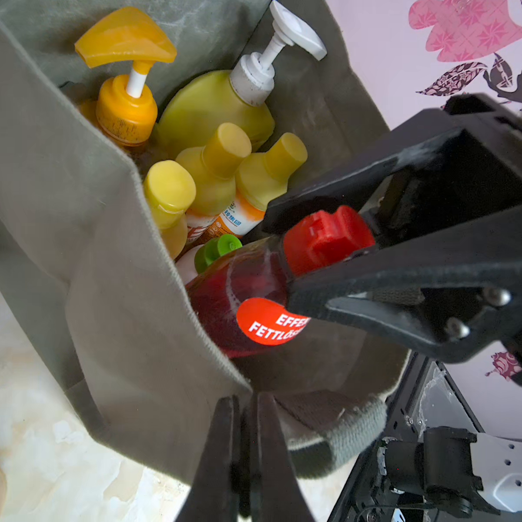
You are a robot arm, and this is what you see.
Only counting the approach direction, the white pump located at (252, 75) is forward of the fingertip plane by 21.0 cm.
Laterally, the white pump lies away from the gripper tips by 1.0 cm to the right.
